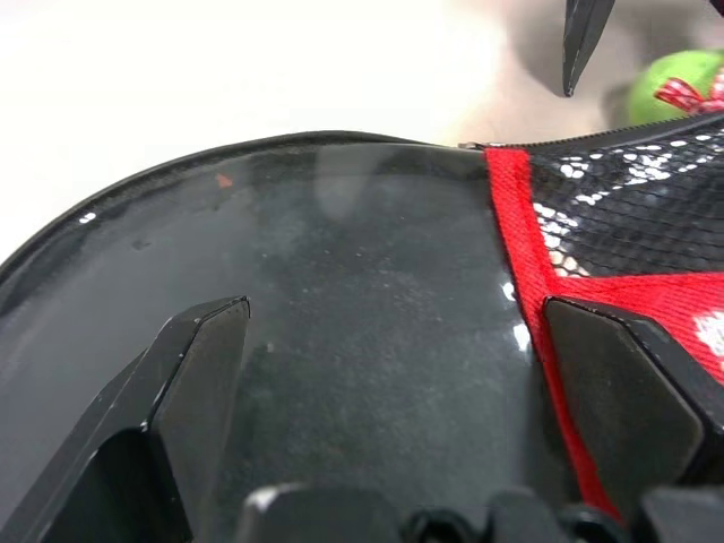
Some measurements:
* **viewer distance to the spot at 615,248:** 11.2 centimetres.
* **the spot at 593,74 or the spot at 215,353 in front:** The spot at 215,353.
* **the spot at 661,108 z distance from camera:** 15.0 centimetres.
* **viewer distance to the spot at 497,330:** 10.7 centimetres.
* **depth at the spot at 422,186:** 12.6 centimetres.
